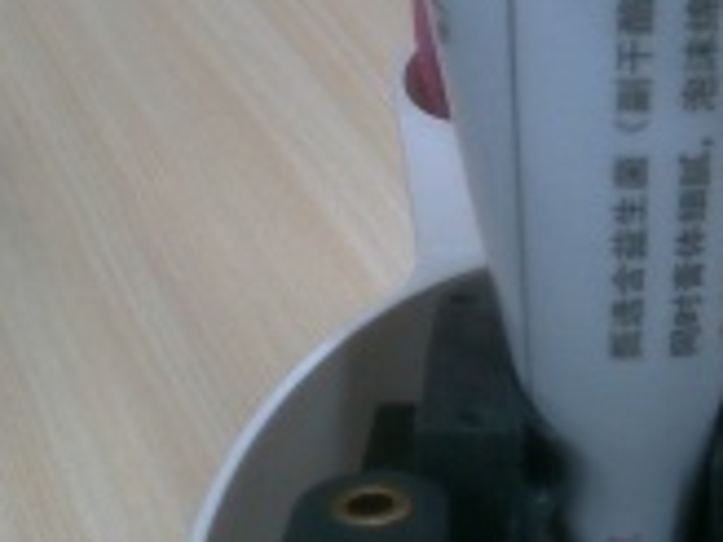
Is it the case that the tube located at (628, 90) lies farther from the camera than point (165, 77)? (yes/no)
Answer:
no
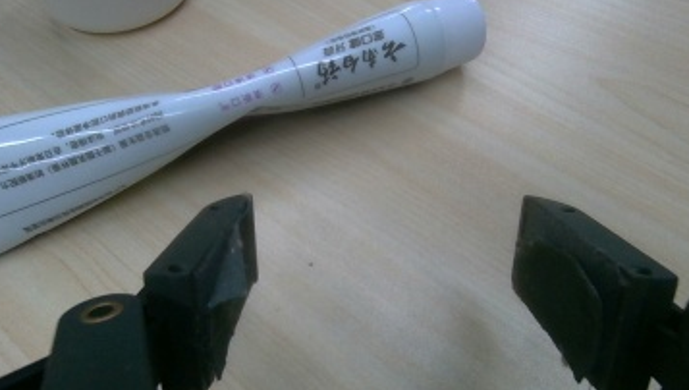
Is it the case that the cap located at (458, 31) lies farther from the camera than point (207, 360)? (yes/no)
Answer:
yes
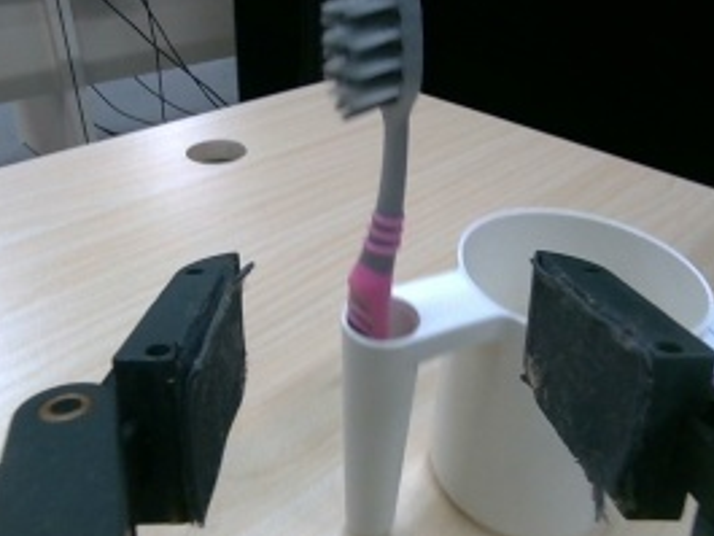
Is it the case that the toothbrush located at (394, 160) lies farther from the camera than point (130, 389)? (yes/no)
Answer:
yes
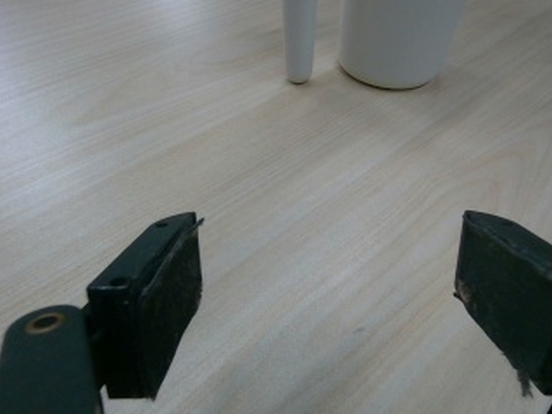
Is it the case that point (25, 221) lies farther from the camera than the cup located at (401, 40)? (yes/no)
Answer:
no
